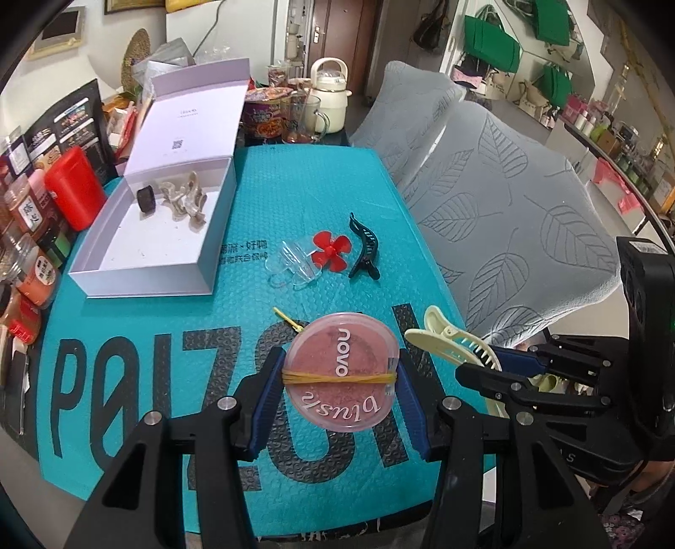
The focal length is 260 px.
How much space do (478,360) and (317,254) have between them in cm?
22.3

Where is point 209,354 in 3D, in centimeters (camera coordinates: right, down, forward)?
(-13.4, 7.3, 24.6)

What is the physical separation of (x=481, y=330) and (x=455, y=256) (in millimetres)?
139

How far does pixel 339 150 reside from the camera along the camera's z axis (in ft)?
1.547

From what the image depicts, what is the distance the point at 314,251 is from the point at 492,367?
23.7 cm

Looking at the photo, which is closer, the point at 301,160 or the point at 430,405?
the point at 430,405

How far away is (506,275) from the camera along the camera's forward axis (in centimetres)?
34.5

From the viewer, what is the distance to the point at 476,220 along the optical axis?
398 mm

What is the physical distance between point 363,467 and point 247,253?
0.286 m

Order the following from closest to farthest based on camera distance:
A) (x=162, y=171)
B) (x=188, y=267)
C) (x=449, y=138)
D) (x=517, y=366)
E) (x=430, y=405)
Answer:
(x=430, y=405) < (x=517, y=366) < (x=188, y=267) < (x=162, y=171) < (x=449, y=138)

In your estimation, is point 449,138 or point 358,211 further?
point 449,138

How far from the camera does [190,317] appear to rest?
0.870ft

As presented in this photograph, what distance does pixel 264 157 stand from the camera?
439 millimetres

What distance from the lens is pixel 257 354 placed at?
254mm

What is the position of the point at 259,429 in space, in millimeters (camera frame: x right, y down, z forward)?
(-25, 46, 72)

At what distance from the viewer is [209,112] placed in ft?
1.185

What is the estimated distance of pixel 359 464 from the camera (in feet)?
0.654
